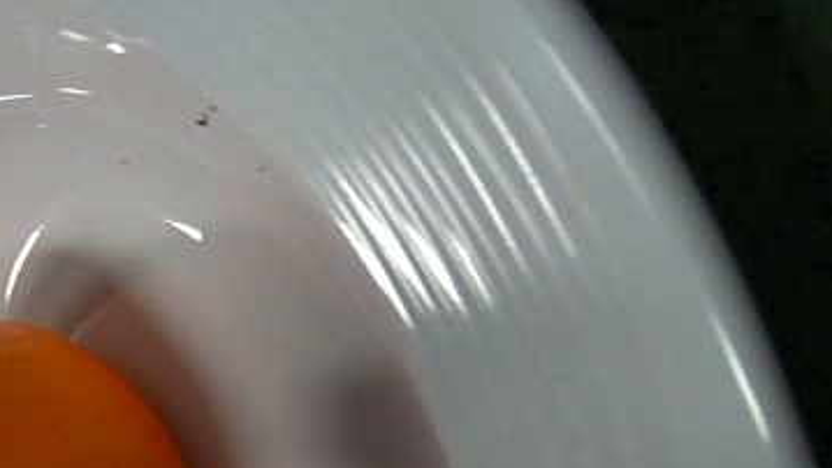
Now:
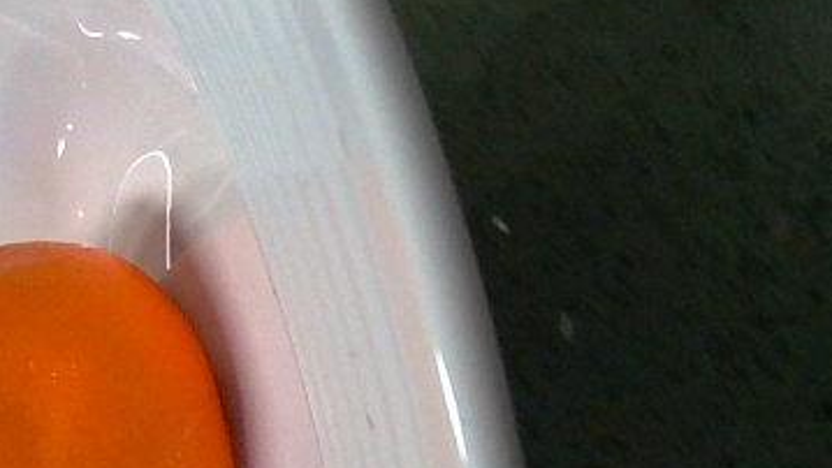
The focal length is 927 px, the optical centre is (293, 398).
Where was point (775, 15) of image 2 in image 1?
out of view
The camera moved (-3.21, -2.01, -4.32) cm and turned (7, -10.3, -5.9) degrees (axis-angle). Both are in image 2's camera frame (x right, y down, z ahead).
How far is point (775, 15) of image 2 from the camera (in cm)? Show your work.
Match in image 1: out of view, so can't triangulate
Estimated depth ≈ 13.2 cm
